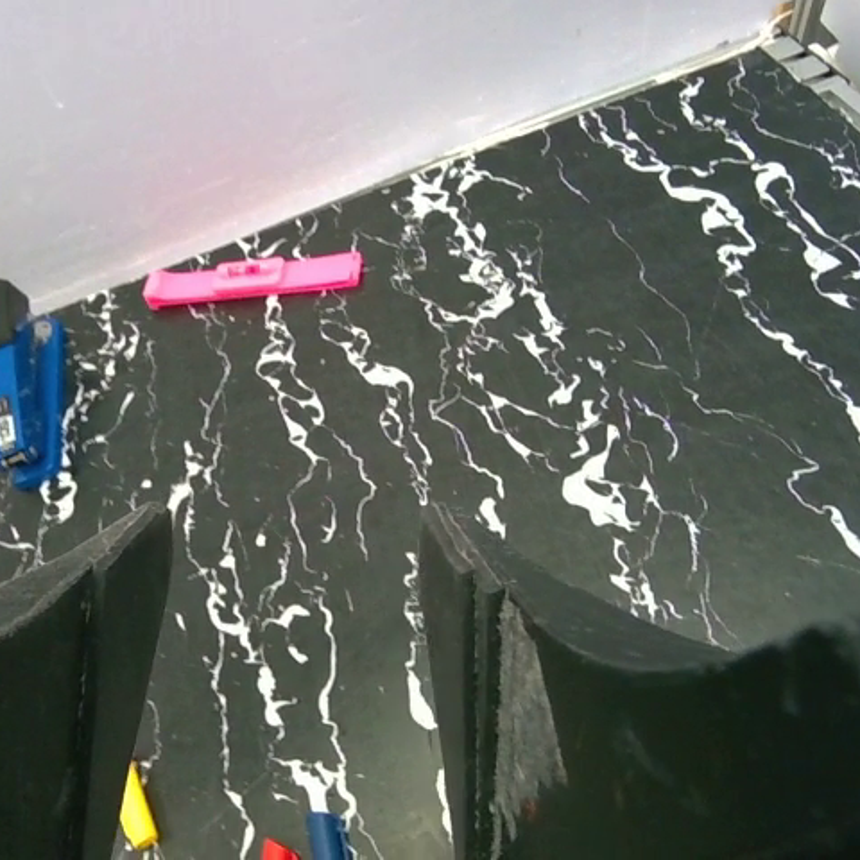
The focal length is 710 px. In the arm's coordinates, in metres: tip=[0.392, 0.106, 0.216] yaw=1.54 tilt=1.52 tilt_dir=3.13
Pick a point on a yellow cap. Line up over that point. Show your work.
Yellow cap: at (138, 825)
Spot straight below the gripper: (453, 734)
Error right in the picture ≈ -0.141 m
Error up in the picture ≈ -0.029 m
Picture right, in the arm's axes = (cos(yaw), sin(yaw)) = (cos(1.54), sin(1.54)) = (0.031, 1.000)
Picture up, in the arm's axes = (-sin(yaw), cos(yaw)) = (-1.000, 0.031)
Move = error right × picture right + error up × picture up = -0.141 × (0.031, 1.000) + (-0.029) × (-1.000, 0.031) = (0.025, -0.142) m
New position = tip + move = (0.392, 0.106) + (0.025, -0.142) = (0.417, -0.036) m
Length of the move = √(0.025² + (-0.142)²) = 0.144 m
Lined up already (within 0.02 m)? 0.144 ≥ 0.02, so no
